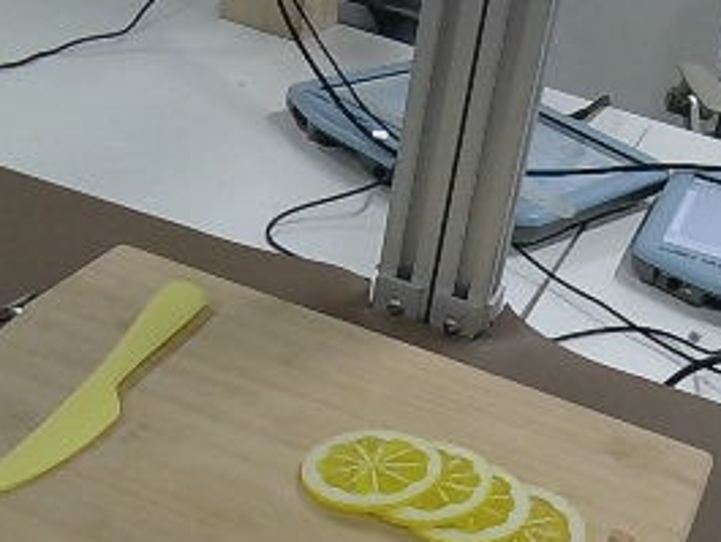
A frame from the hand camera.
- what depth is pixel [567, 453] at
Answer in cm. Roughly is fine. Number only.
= 58
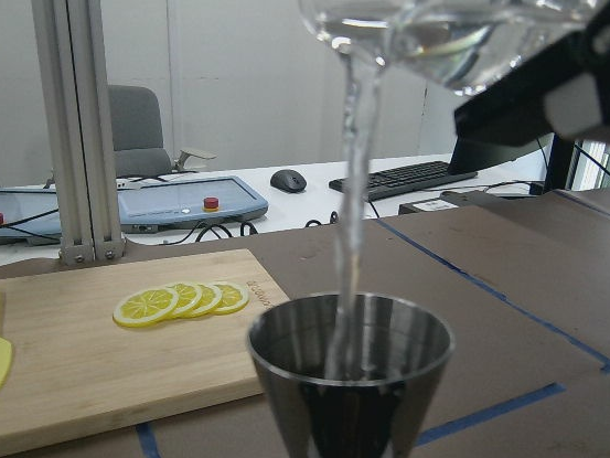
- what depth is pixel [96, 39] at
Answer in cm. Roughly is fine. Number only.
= 52
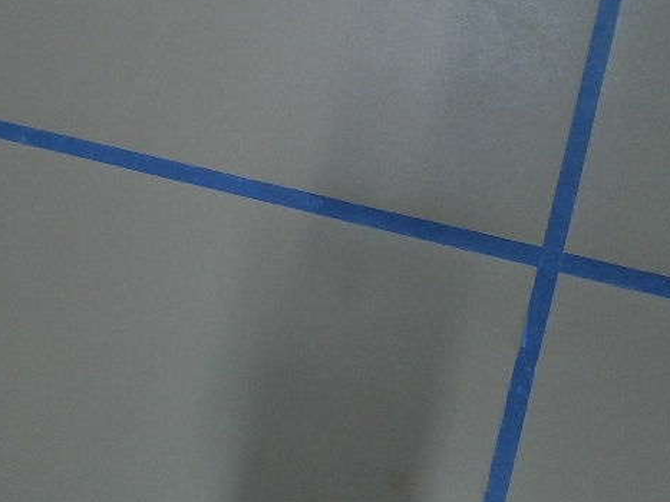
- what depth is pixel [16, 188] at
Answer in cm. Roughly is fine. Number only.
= 36
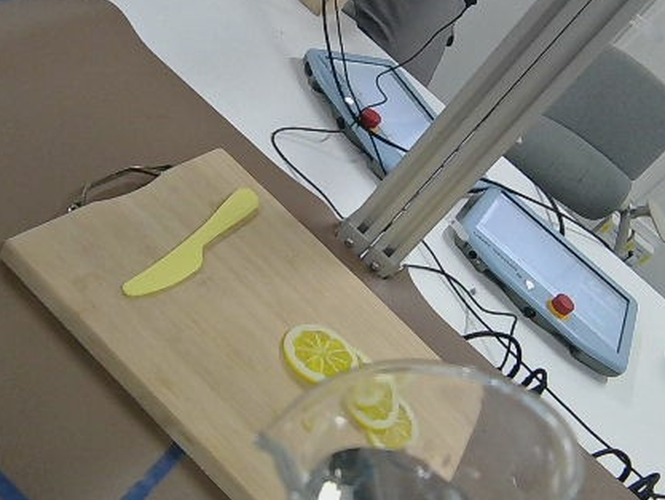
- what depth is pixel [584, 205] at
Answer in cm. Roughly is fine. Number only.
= 205
